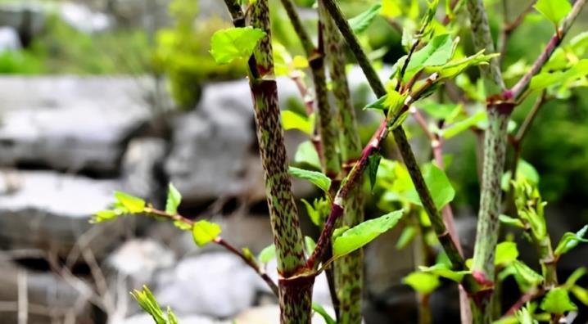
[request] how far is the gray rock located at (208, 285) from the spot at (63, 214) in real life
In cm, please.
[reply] About 112.1 centimeters apart.
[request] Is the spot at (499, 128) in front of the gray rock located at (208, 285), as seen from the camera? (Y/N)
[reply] Y
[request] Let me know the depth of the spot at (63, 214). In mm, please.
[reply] Approximately 4233 millimeters.
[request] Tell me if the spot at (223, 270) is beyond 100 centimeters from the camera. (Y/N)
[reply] Y
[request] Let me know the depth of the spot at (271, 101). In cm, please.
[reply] It's about 118.8 centimeters away.
